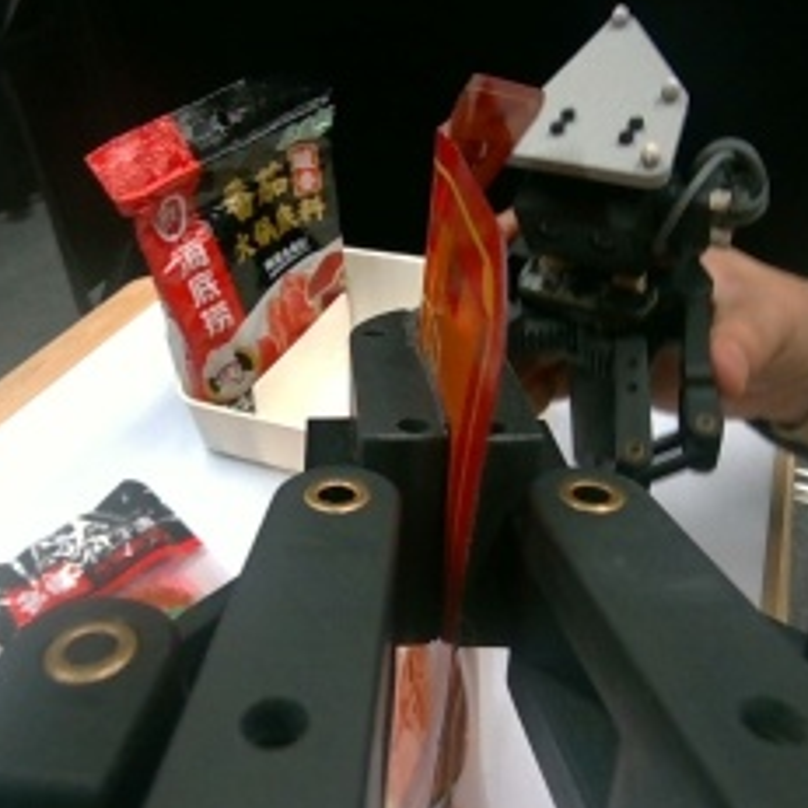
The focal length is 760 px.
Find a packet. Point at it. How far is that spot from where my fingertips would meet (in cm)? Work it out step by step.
Where the fingertips would meet: at (400, 373), depth ≈ 10.8 cm
Packet: at (215, 176), depth ≈ 42.6 cm
Forward = object depth − fingertip depth = 42.6 − 10.8 = 31.8 cm
Right of the fingertips ≈ -9.0 cm
Down from the fingertips ≈ -12.4 cm
Distance = √(forward² + right² + down²) = √(31.8² + (-9.0)² + (-12.4)²) = 35.3 cm
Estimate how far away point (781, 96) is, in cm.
78.7
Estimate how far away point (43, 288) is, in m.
2.16
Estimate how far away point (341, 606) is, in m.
0.06
